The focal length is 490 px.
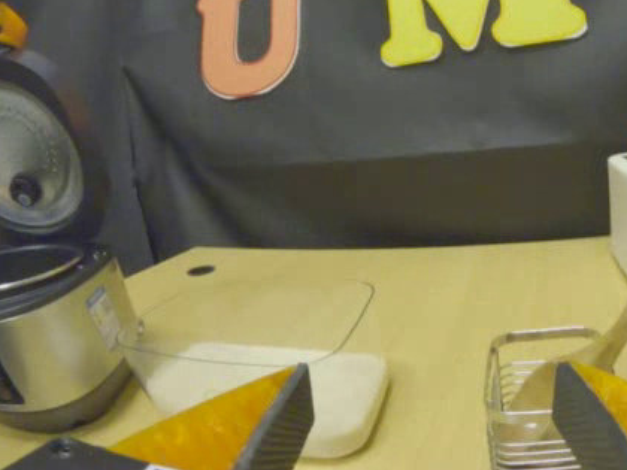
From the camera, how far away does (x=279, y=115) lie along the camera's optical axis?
0.950 metres

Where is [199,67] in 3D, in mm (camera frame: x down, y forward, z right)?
(-424, 1058, -278)

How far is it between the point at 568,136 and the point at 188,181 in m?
0.850

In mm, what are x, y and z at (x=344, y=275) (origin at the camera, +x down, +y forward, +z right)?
(72, 789, 48)

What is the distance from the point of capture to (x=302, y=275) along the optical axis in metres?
0.830

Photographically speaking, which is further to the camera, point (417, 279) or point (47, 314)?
point (417, 279)

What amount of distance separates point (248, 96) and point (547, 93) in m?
0.602

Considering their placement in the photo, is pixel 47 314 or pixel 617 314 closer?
pixel 47 314

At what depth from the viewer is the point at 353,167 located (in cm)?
88.2

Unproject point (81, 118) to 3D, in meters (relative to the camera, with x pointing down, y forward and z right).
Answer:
(-0.130, 0.468, -0.253)

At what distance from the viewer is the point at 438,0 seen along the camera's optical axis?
2.312 ft

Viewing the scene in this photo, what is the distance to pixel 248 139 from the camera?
3.300 feet

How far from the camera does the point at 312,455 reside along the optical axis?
0.348 meters

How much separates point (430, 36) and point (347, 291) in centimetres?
48.5

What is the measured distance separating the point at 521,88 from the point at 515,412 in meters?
0.596

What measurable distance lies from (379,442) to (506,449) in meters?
0.131

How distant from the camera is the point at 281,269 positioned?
88.4cm

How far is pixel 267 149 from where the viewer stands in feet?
3.223

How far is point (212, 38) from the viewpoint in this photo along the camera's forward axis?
102.2 centimetres

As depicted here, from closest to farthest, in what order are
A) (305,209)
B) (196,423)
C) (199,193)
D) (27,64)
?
(196,423)
(27,64)
(305,209)
(199,193)

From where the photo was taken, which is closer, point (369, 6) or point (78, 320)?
point (78, 320)

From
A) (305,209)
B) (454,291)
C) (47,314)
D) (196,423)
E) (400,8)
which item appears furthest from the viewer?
(305,209)

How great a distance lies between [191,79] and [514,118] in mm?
738
